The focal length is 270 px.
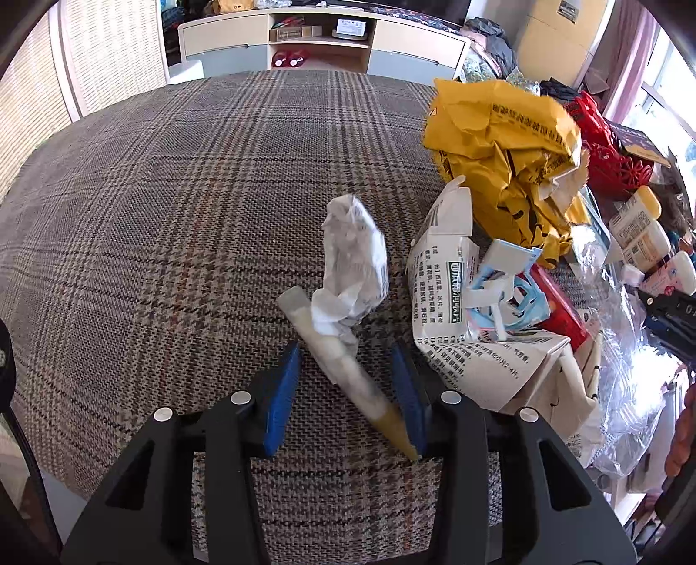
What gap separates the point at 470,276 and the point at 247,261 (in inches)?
4.60

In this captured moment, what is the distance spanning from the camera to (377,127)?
239 mm

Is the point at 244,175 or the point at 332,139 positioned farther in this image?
the point at 332,139

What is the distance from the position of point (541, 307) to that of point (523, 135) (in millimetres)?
83

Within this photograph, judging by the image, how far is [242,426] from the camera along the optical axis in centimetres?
6.6

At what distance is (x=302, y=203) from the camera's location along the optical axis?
0.567ft

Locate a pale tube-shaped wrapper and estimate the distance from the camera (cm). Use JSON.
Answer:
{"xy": [344, 370], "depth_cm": 11.2}

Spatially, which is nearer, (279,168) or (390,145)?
(279,168)

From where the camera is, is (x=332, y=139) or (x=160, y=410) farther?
(x=332, y=139)

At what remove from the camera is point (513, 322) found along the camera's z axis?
0.099 metres

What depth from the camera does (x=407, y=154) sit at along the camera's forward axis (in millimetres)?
220

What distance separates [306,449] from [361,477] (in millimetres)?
29

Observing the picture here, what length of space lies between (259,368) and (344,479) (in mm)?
67

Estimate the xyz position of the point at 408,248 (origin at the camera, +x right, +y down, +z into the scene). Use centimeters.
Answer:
(3.8, -2.0, 16.6)

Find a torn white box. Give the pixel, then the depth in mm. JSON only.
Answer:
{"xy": [448, 304], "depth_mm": 104}

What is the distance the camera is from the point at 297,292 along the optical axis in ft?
0.452

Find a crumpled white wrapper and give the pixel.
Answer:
[357, 270]

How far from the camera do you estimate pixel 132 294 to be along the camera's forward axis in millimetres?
124

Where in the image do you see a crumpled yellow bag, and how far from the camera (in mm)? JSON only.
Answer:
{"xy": [509, 148], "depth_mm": 100}

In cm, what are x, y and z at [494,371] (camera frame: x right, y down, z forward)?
(5.3, 3.3, 8.3)

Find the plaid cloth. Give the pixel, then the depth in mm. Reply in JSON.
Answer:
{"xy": [174, 217], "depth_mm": 155}

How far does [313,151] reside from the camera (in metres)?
0.204
